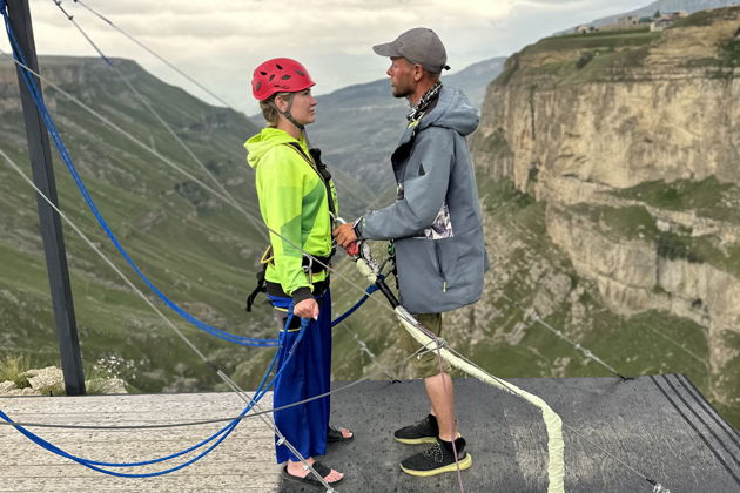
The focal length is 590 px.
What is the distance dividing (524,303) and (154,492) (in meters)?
74.8

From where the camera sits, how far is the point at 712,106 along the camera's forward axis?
218 feet

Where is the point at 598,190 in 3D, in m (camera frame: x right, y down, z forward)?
(29.63, -7.24, 77.06)

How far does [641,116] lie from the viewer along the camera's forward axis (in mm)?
72312

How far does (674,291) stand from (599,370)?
12611 mm

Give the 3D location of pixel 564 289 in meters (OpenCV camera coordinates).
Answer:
(25.48, 5.62, 77.88)

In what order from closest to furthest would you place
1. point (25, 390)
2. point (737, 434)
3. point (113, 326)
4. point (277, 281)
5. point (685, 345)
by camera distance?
1. point (277, 281)
2. point (737, 434)
3. point (25, 390)
4. point (685, 345)
5. point (113, 326)

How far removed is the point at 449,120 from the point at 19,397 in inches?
191

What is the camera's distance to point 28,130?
4.97 m

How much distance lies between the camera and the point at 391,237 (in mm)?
3875

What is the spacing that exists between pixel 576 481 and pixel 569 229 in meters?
78.5

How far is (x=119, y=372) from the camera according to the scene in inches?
305

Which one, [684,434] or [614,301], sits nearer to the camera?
[684,434]

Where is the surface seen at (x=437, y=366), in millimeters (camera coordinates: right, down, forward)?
(482, 859, 4238)

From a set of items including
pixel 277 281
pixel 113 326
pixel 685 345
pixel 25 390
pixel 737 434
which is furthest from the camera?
pixel 113 326

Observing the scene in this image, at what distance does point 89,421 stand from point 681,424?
16.7 feet

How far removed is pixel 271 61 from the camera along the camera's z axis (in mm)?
3844

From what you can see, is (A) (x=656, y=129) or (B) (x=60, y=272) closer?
(B) (x=60, y=272)

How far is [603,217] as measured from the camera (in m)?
75.1

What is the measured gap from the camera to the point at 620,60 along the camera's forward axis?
72875 millimetres

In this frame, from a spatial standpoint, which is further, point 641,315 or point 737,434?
point 641,315

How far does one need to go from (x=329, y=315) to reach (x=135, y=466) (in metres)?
1.89

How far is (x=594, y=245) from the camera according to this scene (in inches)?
2963
